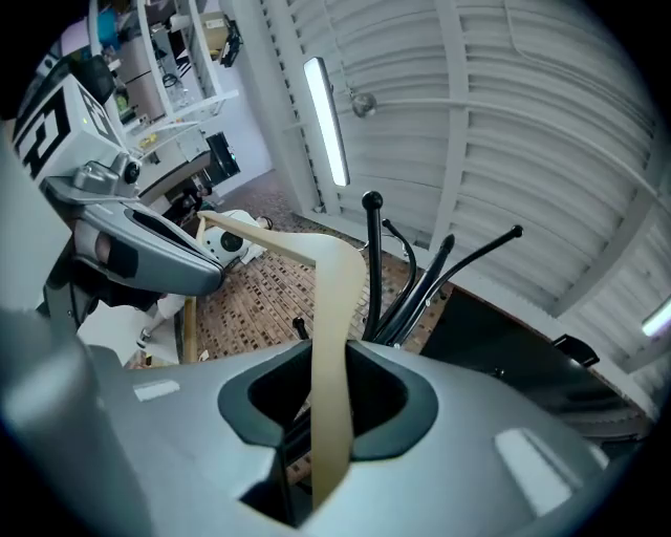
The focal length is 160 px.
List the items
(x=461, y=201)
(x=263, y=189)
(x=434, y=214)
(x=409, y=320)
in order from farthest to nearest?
(x=263, y=189) → (x=434, y=214) → (x=461, y=201) → (x=409, y=320)

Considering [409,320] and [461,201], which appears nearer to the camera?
[409,320]

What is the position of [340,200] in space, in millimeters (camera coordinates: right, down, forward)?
(112, -908, 2193)

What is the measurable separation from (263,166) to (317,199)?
14.374 ft

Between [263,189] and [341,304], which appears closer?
[341,304]

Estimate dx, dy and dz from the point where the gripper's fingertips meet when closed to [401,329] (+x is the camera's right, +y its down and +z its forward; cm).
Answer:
(10.6, 4.3, 10.2)

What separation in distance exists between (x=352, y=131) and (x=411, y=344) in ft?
6.399

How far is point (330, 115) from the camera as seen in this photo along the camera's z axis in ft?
3.126

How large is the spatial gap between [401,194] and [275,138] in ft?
5.525

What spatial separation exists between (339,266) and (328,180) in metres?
2.141

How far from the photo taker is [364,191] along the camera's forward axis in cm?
177.7

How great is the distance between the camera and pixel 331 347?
9.6 cm

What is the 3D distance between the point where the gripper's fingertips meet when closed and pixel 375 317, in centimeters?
9.4

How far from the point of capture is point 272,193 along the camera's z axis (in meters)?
3.597

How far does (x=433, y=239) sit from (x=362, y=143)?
1181 millimetres

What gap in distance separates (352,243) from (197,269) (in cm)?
169.3

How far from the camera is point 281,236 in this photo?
15.7 centimetres

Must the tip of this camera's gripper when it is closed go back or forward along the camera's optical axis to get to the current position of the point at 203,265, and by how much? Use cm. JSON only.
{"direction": "back", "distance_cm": 2.2}

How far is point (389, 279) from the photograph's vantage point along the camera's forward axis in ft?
4.341

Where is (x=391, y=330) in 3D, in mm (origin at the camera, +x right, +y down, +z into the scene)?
(84, 96, 208)

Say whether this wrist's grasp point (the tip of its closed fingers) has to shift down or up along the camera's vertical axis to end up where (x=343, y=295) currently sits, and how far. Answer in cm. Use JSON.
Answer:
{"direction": "up", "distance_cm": 2.9}

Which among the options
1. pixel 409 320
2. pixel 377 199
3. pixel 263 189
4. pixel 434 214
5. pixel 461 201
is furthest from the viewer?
pixel 263 189

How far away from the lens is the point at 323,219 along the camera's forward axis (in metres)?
2.201

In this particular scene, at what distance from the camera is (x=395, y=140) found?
1120 millimetres

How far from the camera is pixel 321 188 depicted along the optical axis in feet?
6.906

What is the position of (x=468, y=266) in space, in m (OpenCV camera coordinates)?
(1.333, 0.032, 1.277)
